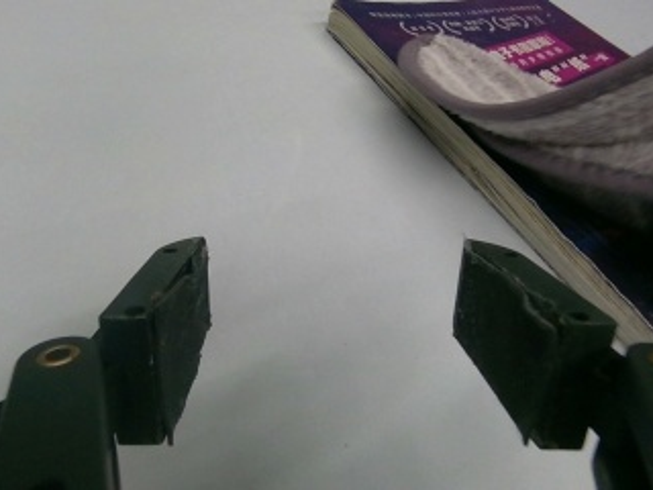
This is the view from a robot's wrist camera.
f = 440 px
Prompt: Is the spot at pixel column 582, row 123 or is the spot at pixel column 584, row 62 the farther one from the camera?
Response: the spot at pixel column 584, row 62

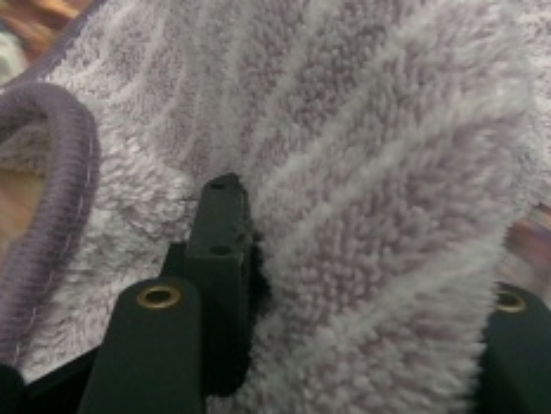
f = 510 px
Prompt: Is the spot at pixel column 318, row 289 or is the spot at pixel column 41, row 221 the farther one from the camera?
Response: the spot at pixel column 41, row 221

